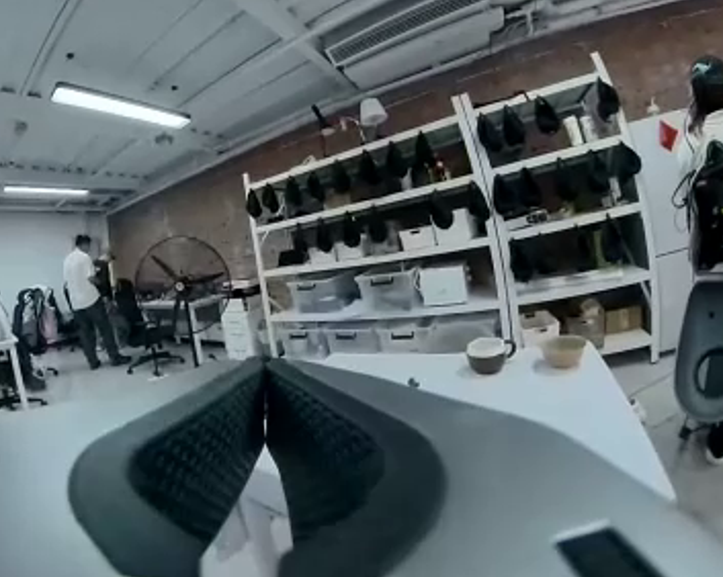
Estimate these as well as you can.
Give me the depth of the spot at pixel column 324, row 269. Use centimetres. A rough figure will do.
Estimated at 305 cm.
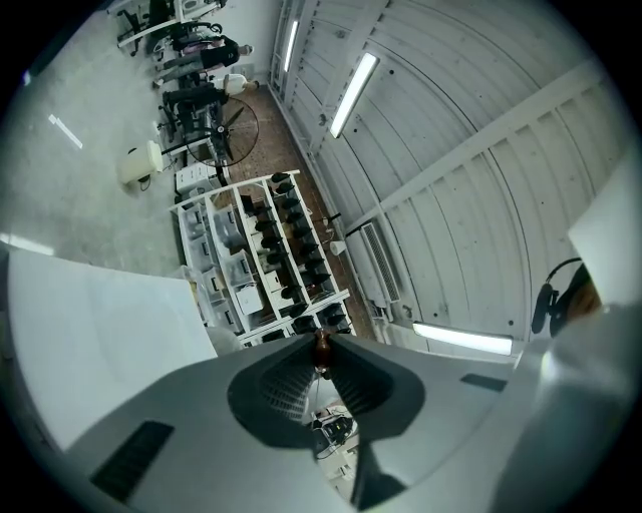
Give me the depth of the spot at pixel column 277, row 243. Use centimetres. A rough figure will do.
Estimated at 221 cm.
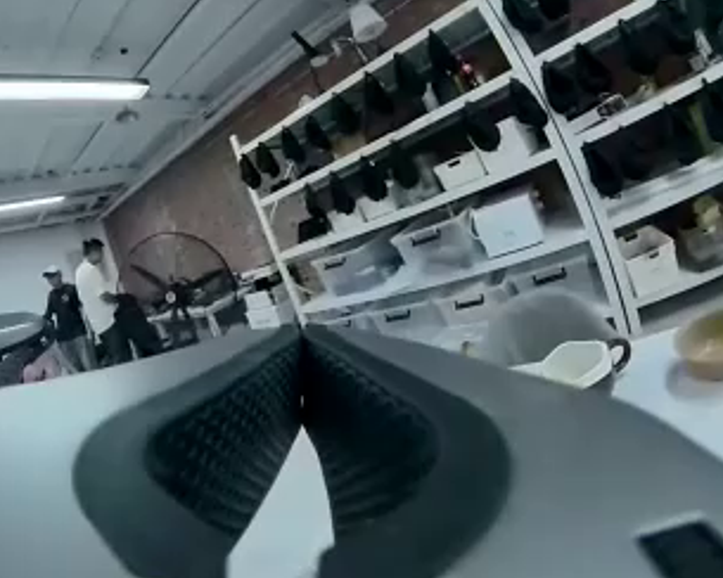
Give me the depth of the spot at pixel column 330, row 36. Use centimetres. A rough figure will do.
Estimated at 288 cm.
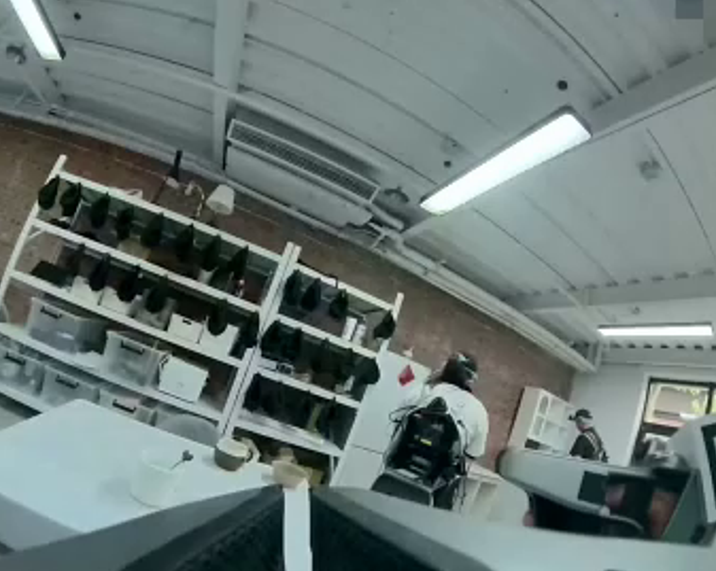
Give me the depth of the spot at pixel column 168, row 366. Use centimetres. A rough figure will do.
Estimated at 224 cm.
